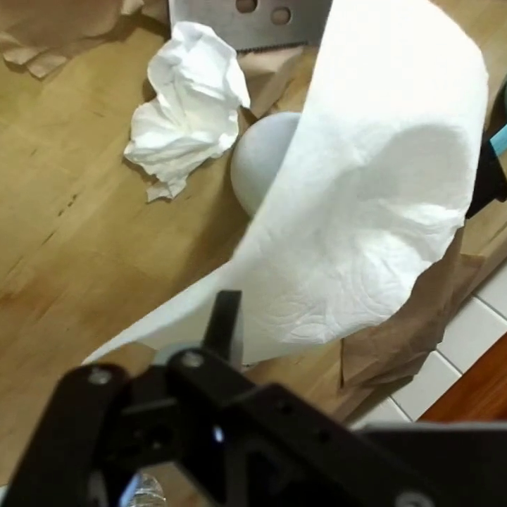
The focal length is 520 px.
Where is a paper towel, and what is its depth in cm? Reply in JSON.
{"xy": [185, 129], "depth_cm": 29.3}
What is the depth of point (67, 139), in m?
0.295
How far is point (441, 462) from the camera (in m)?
0.087
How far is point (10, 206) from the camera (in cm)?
30.0
